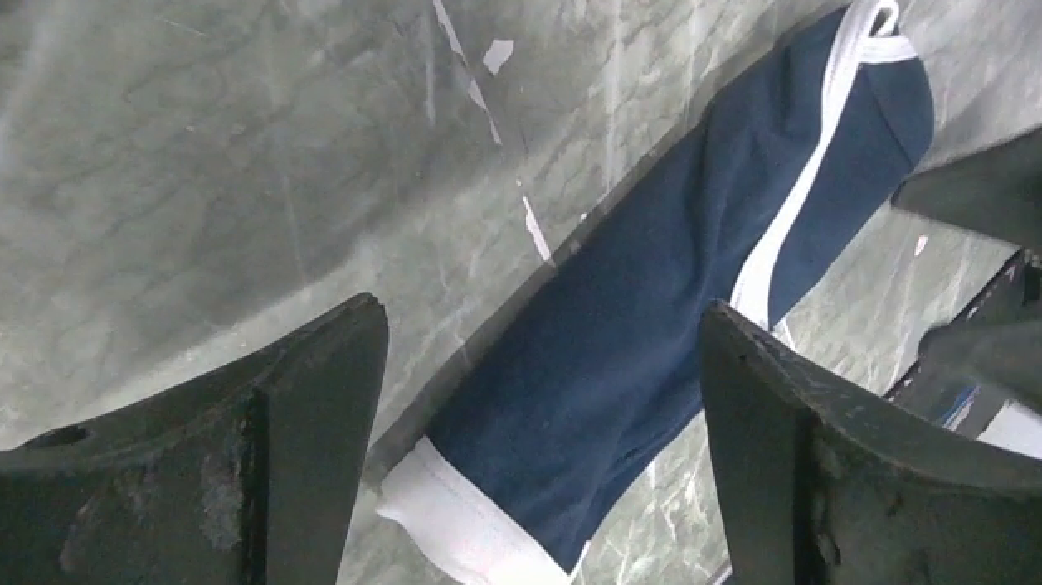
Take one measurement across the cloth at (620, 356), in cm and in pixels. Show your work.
Actual size ≈ 21.2 cm
Endpoints: (445, 570), (896, 20)
Apparent size = √((896 - 445)² + (570 - 20)²) = 711 px
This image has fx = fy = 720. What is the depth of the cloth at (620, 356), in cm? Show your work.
Depth = focal length · actual size / apparent size = 720 · 21.2 / 711 = 21.5 cm
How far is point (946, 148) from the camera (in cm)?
31.4
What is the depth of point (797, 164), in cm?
21.1
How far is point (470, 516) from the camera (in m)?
0.18
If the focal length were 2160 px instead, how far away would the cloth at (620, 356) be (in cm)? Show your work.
Depth = focal length · actual size / apparent size = 2160 · 21.2 / 711 = 64.4 cm
